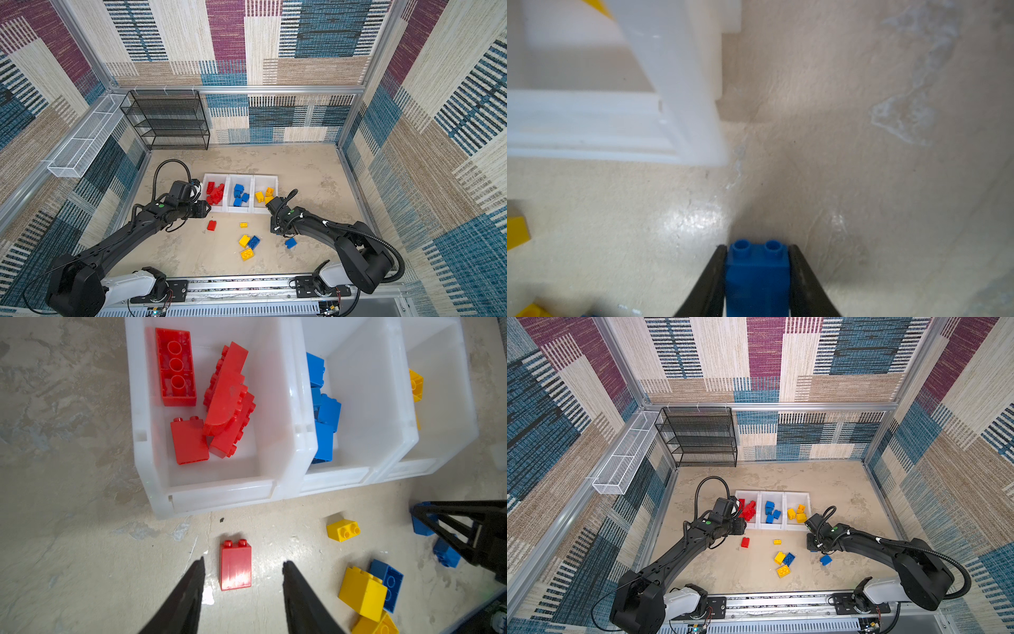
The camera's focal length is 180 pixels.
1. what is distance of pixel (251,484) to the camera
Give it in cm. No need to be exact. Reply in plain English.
That's 16 cm.
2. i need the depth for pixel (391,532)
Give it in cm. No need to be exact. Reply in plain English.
Depth: 26 cm.
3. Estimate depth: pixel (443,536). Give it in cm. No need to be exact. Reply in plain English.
About 24 cm from the camera.
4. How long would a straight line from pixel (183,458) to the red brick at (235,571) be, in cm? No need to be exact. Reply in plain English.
Roughly 12 cm.
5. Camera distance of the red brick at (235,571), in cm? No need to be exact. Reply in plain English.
Around 18 cm.
